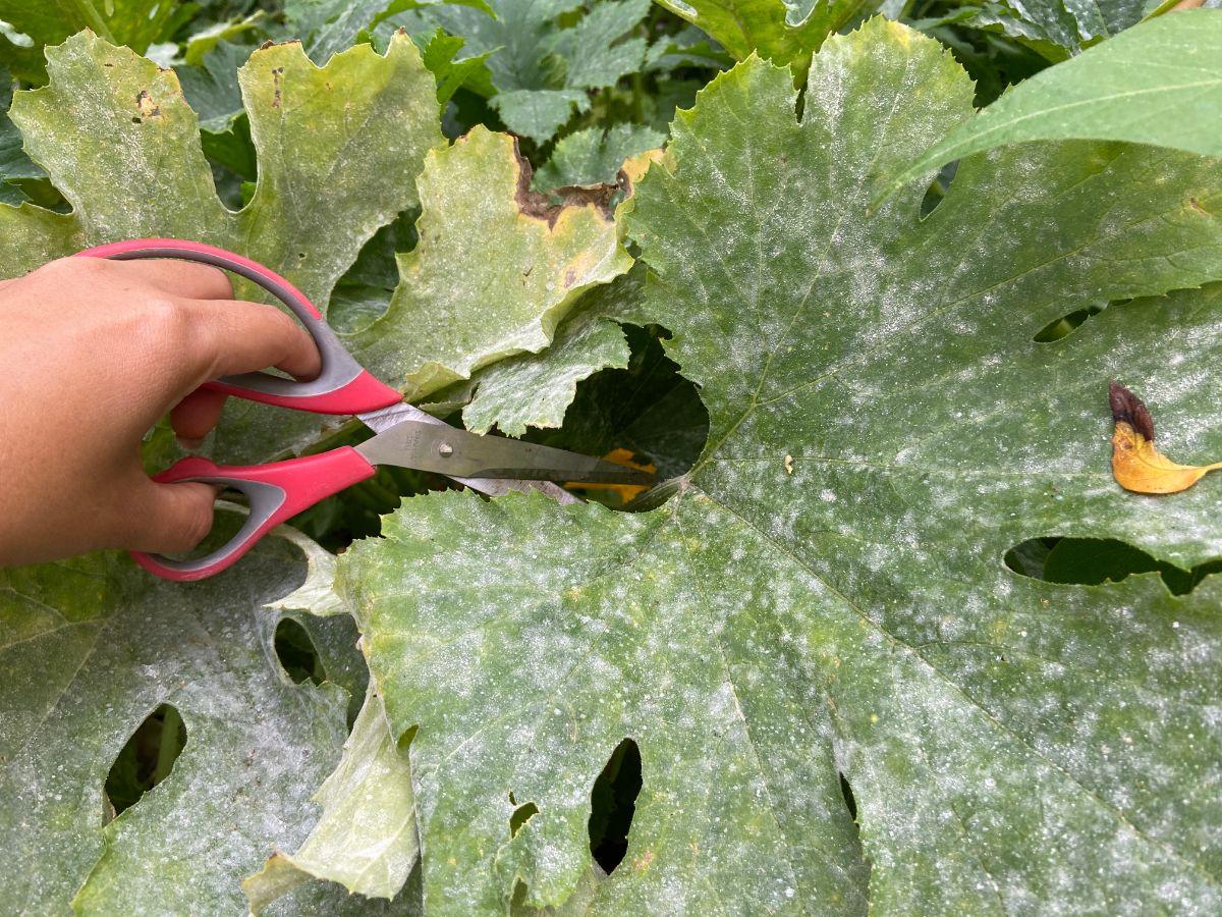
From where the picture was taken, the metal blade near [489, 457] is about 0.442 metres away.
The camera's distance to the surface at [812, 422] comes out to 0.423 metres.
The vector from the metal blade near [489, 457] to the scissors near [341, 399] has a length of 0.052 metres.
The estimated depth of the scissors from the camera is 0.440 metres.
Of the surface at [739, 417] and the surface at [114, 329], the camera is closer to the surface at [114, 329].
